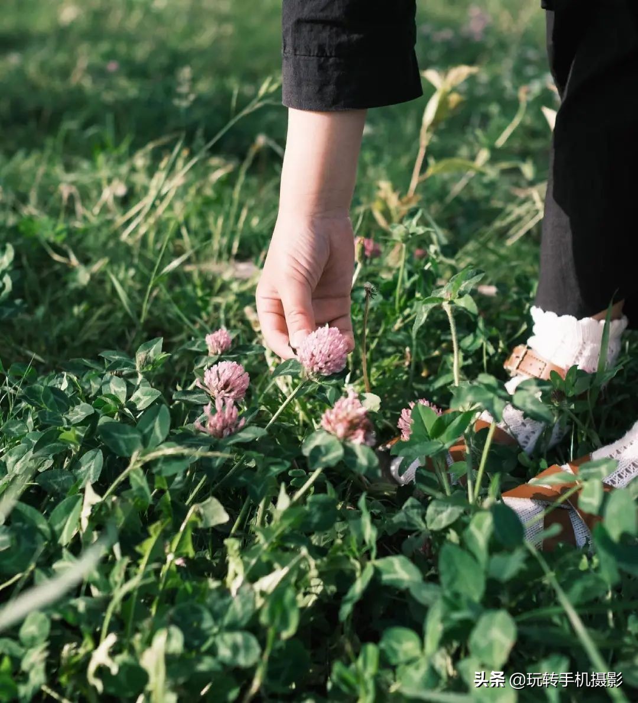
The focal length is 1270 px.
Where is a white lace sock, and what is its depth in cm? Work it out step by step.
Pixel: (559, 352)
Edge pixels: (398, 482), (626, 318)
Size in the image = √((626 - 398)² + (482 - 318)²) = 281 px
Physical size ≈ 19.6 cm
Distance = focal length · physical size / size in the image = 1270 · 19.6 / 281 = 88.6 cm
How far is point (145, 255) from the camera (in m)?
1.088
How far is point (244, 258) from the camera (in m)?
1.159
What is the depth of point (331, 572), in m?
0.683
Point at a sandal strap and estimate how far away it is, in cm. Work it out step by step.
Pixel: (553, 498)
Edge pixels: (542, 471), (575, 543)
Size in the image = √((575 - 542)² + (543 - 471)²) = 79 px
Physical size ≈ 4.8 cm
Distance = focal length · physical size / size in the image = 1270 · 4.8 / 79 = 77.2 cm
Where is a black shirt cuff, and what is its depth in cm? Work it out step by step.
Pixel: (349, 81)
Edge pixels: (283, 83), (419, 78)
Size in the image = √((419 - 283)² + (83 - 78)²) = 136 px
Physical size ≈ 8.6 cm
Distance = focal length · physical size / size in the image = 1270 · 8.6 / 136 = 80.3 cm
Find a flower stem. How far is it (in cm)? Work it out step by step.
Pixel: (364, 339)
Edge pixels: (365, 391), (367, 283)
Size in the image = √((367 - 365)² + (391 - 283)²) = 108 px
Physical size ≈ 7.0 cm
Distance = focal length · physical size / size in the image = 1270 · 7.0 / 108 = 82.3 cm
